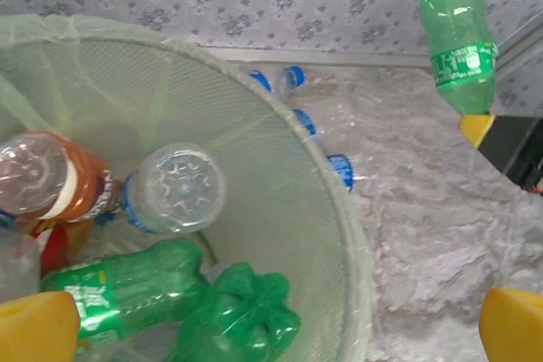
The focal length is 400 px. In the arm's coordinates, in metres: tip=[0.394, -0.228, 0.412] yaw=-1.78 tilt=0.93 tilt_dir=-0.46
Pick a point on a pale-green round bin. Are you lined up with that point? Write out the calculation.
Pale-green round bin: at (119, 88)
Going straight down, the gripper lands at: (185, 337)
Gap right in the picture ≈ -0.062 m
Gap up in the picture ≈ 0.147 m
Picture right, in the arm's axes = (cos(yaw), sin(yaw)) = (cos(-1.78), sin(-1.78)) = (-0.208, -0.978)
Picture up, in the arm's axes = (-sin(yaw), cos(yaw)) = (0.978, -0.208)
Move = gap right · picture right + gap up · picture up = -0.062 · (-0.208, -0.978) + 0.147 · (0.978, -0.208) = (0.157, 0.030) m
Target = tip + move = (0.394, -0.228) + (0.157, 0.030) = (0.551, -0.198) m
Distance to move = √(0.157² + 0.030²) = 0.160 m
Lined up (within 0.02 m)? 0.160 ≥ 0.02, so no
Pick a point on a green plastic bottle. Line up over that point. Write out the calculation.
Green plastic bottle: at (463, 48)
Going straight down, the gripper lands at: (185, 337)
Gap right in the picture ≈ 0.238 m
Gap up in the picture ≈ 0.257 m
Picture right, in the arm's axes = (cos(yaw), sin(yaw)) = (cos(-1.78), sin(-1.78)) = (-0.208, -0.978)
Picture up, in the arm's axes = (-sin(yaw), cos(yaw)) = (0.978, -0.208)
Move = gap right · picture right + gap up · picture up = 0.238 · (-0.208, -0.978) + 0.257 · (0.978, -0.208) = (0.202, -0.286) m
Target = tip + move = (0.394, -0.228) + (0.202, -0.286) = (0.596, -0.514) m
Distance to move = √(0.202² + (-0.286)²) = 0.350 m
Lined up to begin with (within 0.02 m)? 0.350 ≥ 0.02, so no
